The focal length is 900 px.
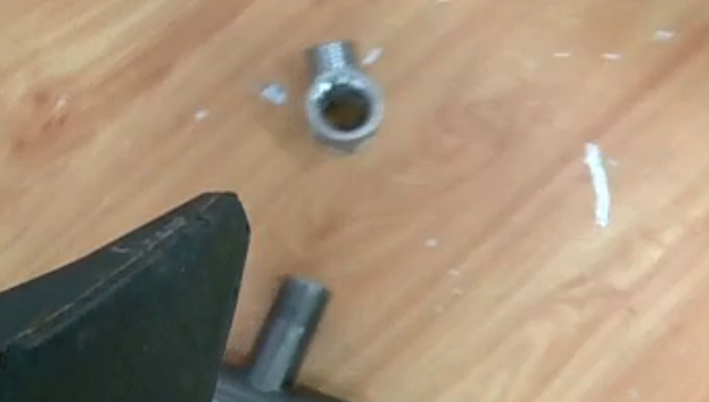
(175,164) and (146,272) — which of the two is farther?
(175,164)

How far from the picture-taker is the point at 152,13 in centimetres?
36.1

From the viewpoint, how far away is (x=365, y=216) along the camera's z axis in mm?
359

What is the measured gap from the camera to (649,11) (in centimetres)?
36.8

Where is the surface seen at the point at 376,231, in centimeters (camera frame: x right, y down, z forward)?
(1.0, 1.1, 35.9)

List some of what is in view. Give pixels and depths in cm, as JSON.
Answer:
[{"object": "small threaded fitting", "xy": [341, 104], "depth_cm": 33.3}]

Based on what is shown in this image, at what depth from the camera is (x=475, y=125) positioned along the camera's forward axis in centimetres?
36.3

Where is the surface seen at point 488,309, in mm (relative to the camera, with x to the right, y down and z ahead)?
(54, 43, 359)

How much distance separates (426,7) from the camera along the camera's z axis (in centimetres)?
36.5

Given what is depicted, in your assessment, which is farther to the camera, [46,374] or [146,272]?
[146,272]

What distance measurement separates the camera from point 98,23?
1.181 feet

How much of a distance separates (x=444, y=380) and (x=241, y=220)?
0.218m

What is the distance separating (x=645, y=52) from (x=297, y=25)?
0.482 feet

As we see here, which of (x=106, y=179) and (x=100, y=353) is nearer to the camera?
(x=100, y=353)

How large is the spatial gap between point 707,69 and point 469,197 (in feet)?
0.393

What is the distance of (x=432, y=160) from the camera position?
36.1 centimetres

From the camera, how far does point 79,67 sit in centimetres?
35.9

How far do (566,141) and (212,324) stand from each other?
0.819ft
